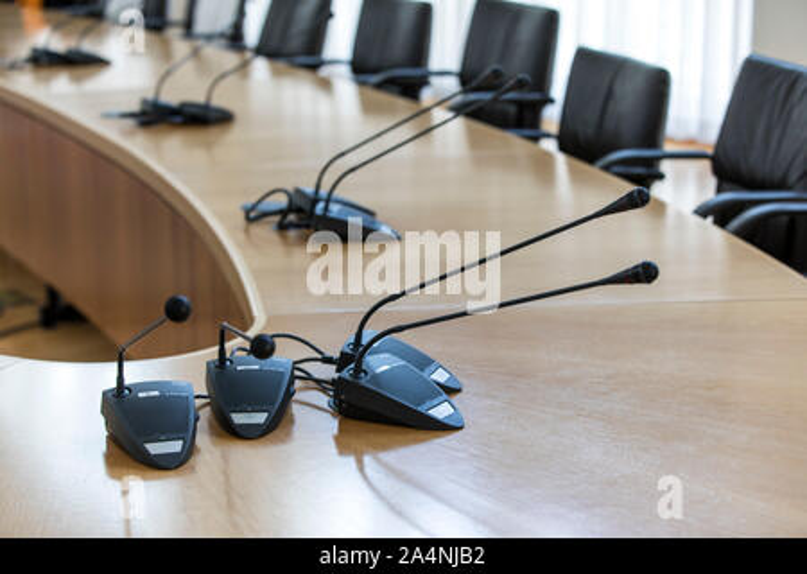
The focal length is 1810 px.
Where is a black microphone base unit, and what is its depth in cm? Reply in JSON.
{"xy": [298, 205], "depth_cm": 337.8}
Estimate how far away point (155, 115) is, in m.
4.296
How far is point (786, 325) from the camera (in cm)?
284.8
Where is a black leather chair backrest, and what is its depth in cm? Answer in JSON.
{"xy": [766, 149], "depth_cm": 377.3}
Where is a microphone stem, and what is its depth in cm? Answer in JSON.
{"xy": [468, 313], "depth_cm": 250.7}
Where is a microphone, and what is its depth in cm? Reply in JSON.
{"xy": [413, 388], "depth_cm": 255.1}
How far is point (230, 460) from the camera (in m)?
2.441
